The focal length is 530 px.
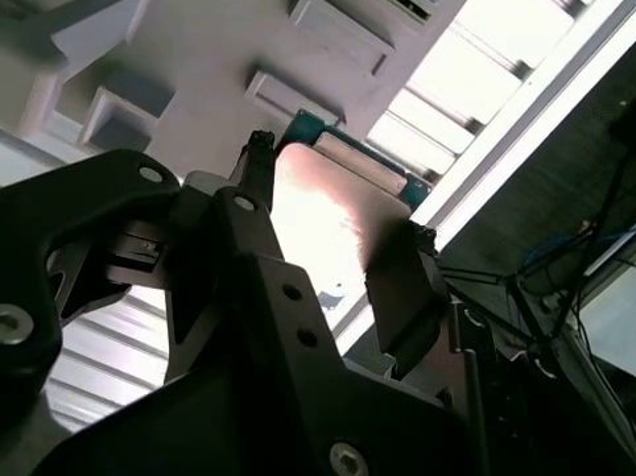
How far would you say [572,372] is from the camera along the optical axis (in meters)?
1.093

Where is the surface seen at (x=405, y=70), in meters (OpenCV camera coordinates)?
(0.049, -0.093, 0.294)

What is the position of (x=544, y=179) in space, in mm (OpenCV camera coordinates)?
(547, -140, 1292)

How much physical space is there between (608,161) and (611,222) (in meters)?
0.144

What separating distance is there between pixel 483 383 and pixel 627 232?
1.150 meters

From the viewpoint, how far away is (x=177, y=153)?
1.046ft

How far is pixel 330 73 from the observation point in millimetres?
294

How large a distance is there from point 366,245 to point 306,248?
0.057 ft

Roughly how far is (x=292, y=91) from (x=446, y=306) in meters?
0.197

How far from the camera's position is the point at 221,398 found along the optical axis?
2.83 inches

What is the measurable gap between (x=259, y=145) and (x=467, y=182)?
0.231 m

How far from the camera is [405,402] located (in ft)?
0.279

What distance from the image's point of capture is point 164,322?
0.402 metres

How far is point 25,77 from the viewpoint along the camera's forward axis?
15.4cm

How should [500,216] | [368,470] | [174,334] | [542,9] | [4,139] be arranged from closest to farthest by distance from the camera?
[368,470] → [174,334] → [542,9] → [4,139] → [500,216]

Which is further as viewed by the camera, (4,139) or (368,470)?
(4,139)

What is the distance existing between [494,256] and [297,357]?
1.411 meters

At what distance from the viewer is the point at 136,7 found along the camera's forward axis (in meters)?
0.266

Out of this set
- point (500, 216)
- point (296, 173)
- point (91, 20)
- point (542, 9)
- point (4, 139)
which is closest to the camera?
point (296, 173)

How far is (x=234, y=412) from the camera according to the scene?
7.1cm

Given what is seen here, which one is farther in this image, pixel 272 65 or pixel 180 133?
pixel 180 133

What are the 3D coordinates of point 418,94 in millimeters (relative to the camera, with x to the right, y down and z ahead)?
(59, -84, 309)

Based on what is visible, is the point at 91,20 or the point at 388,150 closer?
the point at 91,20
